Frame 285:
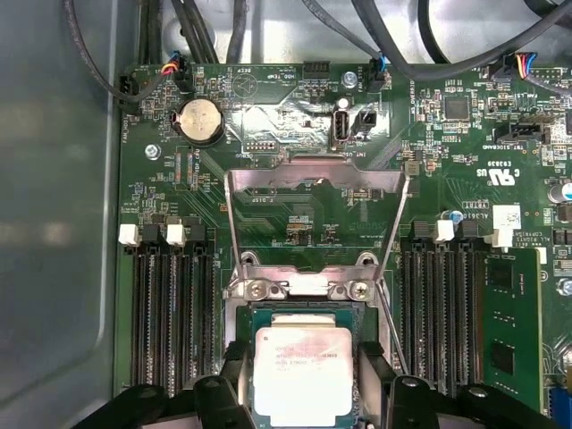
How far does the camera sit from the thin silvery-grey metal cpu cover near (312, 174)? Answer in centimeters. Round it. 17 cm
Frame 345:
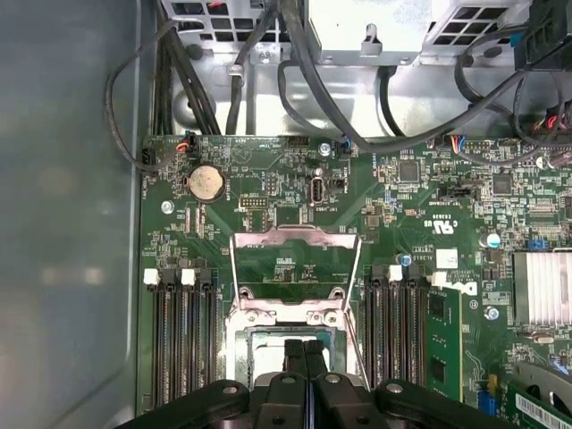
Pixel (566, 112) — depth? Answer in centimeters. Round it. 21 cm
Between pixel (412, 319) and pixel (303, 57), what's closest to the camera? Pixel (303, 57)
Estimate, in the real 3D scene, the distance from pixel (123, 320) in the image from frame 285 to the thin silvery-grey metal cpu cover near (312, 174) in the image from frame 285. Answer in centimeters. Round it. 11 cm
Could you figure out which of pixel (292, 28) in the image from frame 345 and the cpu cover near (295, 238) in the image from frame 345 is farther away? The cpu cover near (295, 238) in the image from frame 345
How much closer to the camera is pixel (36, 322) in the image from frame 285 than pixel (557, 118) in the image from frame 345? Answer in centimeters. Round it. 9 cm
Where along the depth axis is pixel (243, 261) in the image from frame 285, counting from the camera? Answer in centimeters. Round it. 17 cm
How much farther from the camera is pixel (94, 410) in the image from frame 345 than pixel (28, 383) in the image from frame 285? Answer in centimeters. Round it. 5 cm
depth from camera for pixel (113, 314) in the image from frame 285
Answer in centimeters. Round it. 16 cm
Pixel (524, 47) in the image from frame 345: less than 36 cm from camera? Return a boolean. True
